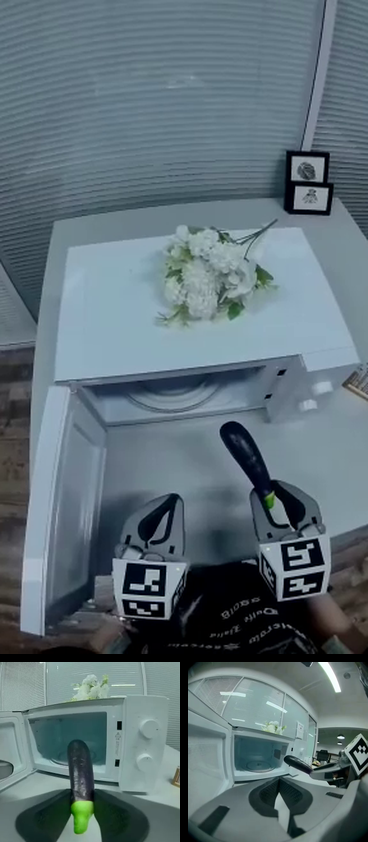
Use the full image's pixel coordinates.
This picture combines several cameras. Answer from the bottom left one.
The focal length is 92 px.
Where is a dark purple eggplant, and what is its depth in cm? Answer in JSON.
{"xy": [80, 772], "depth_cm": 10.6}
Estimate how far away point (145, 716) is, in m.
0.17
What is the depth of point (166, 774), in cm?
27.9
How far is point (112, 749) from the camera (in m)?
0.24
